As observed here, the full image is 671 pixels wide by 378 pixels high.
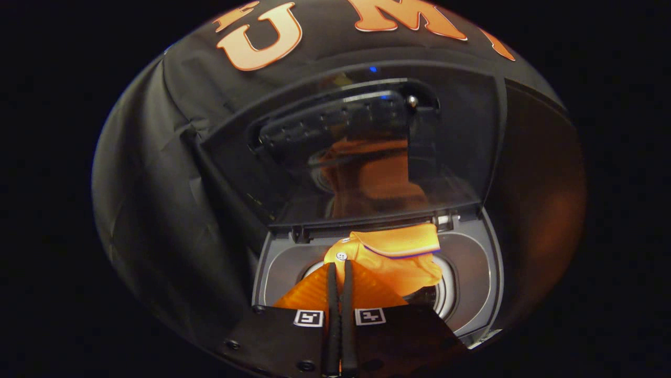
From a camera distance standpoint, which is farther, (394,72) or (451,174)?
(451,174)

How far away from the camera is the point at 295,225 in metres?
0.267

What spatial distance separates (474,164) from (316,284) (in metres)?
0.211

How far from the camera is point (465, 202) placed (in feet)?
0.637

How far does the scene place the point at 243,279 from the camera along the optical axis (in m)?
0.588

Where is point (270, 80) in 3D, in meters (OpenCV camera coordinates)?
(-0.229, -0.433, 0.400)

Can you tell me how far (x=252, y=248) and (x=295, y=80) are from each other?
85.7cm

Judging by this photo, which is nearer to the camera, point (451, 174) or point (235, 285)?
point (451, 174)

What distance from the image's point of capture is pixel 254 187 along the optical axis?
0.225 meters

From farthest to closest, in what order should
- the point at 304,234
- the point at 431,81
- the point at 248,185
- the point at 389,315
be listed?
the point at 304,234 > the point at 248,185 > the point at 431,81 > the point at 389,315

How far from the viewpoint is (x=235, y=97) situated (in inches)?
17.77

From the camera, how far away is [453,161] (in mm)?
156

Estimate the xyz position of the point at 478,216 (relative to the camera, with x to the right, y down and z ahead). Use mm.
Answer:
(209, 35, 197)

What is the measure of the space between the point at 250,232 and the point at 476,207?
0.895 metres

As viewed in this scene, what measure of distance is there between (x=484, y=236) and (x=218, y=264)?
2.662 ft

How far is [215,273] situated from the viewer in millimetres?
469

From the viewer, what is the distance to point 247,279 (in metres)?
0.613

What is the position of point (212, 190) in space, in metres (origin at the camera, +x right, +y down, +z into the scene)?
(-0.535, -0.027, 0.574)

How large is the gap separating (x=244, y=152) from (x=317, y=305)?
0.652 feet

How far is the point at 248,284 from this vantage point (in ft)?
1.953

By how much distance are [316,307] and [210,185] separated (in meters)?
0.728

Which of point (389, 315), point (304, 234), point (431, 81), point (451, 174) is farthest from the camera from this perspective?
point (304, 234)

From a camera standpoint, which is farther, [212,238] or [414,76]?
[212,238]
